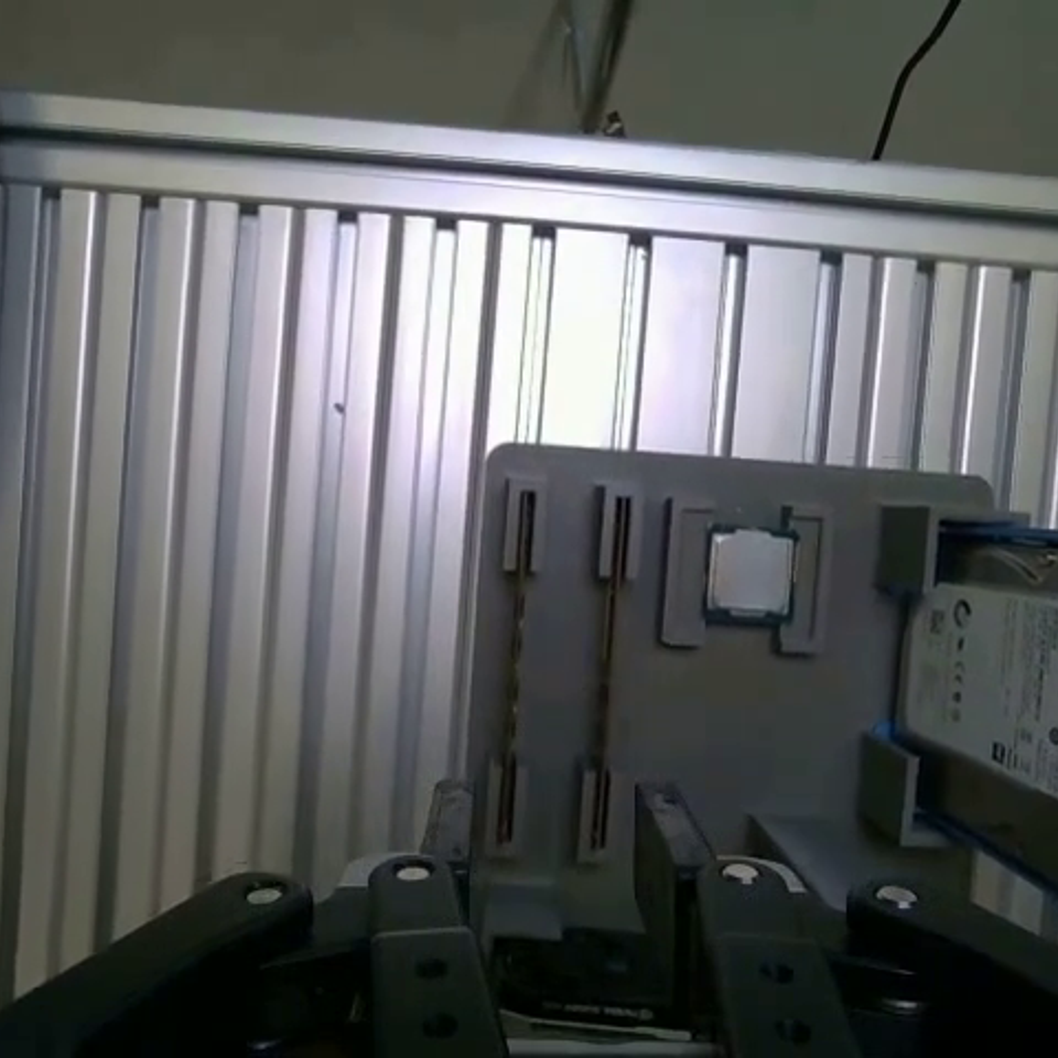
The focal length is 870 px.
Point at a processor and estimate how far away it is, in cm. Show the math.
Pixel: (752, 569)
Edges: (747, 620), (753, 530)
Size in the image = sqrt((753 - 747)^2 + (620 - 530)^2) = 90 px
True size: about 3.5 cm
Depth = focal length * true size / size in the image = 870 * 3.5 / 90 = 33.8 cm
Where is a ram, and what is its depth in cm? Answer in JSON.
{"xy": [609, 664], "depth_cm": 34.8}
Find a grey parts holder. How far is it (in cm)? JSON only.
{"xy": [737, 730], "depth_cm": 35.2}
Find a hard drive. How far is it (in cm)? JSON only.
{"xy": [1023, 686], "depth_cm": 27.3}
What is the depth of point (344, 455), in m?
0.353
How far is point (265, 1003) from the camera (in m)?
0.098
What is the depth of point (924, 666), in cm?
32.9
